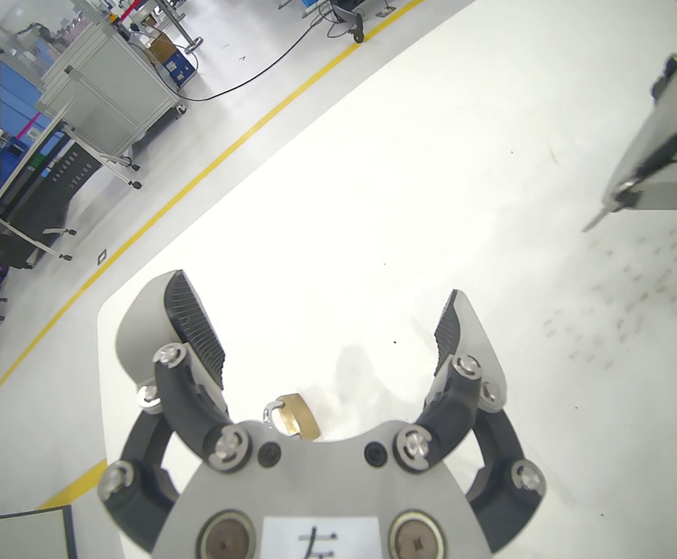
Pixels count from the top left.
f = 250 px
From the camera, how far is the point at <281, 105>?
(A) 6 ft (B) 16 ft (C) 10 ft
Answer:
(A) 6 ft
At what distance from the camera does the point at <421, 232> appear? No need to be exact.
Answer:
1 ft
I'd like the distance from the camera to the point at <244, 56>.
(A) 8 ft (B) 4 ft (C) 2 ft (D) 1 ft
Answer:
(A) 8 ft
